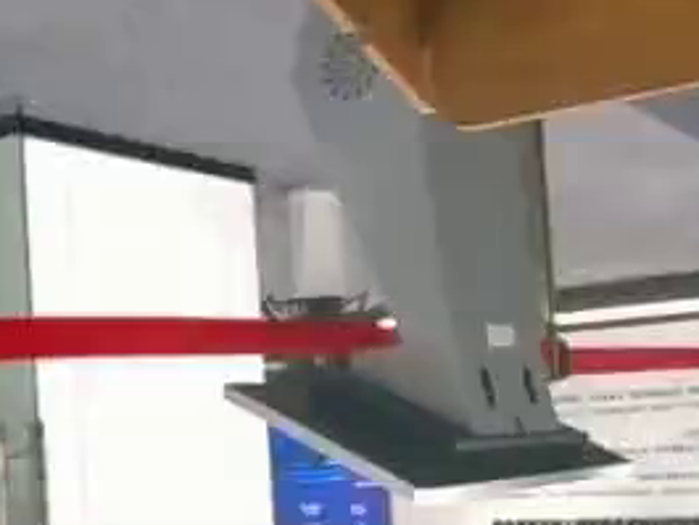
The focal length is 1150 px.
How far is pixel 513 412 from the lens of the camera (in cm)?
136.8

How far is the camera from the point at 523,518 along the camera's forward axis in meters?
7.081

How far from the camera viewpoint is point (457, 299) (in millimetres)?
1353

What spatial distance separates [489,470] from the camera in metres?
1.259

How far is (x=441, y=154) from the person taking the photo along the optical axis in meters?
1.404

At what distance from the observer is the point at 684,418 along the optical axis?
6.965 m

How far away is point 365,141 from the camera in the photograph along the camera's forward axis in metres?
1.462

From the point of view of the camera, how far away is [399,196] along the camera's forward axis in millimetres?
1414

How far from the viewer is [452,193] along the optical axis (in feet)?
4.619
